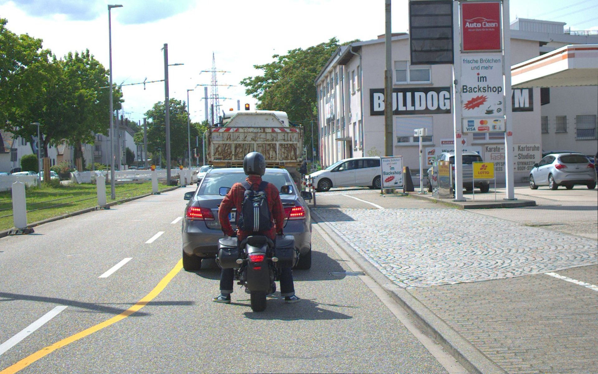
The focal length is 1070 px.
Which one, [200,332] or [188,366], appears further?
[200,332]

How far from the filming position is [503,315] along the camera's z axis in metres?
10.2

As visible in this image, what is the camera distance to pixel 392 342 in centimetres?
916

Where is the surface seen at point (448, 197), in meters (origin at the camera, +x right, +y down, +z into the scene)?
(4.94, 0.46, 34.89)

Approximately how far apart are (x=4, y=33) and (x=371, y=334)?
5908 centimetres

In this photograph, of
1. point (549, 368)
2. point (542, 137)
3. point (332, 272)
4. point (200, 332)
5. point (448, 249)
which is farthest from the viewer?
point (542, 137)

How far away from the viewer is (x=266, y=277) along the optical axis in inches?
423

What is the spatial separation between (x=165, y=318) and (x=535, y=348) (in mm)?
4068

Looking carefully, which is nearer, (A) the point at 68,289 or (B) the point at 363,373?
(B) the point at 363,373

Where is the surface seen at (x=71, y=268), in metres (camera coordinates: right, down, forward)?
(-3.47, 1.30, 16.40)

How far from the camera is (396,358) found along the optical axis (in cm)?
841

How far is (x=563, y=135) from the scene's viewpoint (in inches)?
2615

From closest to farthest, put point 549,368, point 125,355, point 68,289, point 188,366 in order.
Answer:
1. point 549,368
2. point 188,366
3. point 125,355
4. point 68,289

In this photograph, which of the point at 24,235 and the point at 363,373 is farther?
the point at 24,235

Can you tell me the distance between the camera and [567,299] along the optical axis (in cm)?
1129

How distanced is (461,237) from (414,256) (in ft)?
11.8

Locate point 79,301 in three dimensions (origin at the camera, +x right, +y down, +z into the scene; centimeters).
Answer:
(-245, 133, 1206)

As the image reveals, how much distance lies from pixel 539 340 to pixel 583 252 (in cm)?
769

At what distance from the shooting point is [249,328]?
33.2ft

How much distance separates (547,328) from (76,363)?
4035 mm

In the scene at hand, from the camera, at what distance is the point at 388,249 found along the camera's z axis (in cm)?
1845

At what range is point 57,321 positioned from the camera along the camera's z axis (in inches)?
413

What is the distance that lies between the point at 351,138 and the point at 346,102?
11405mm
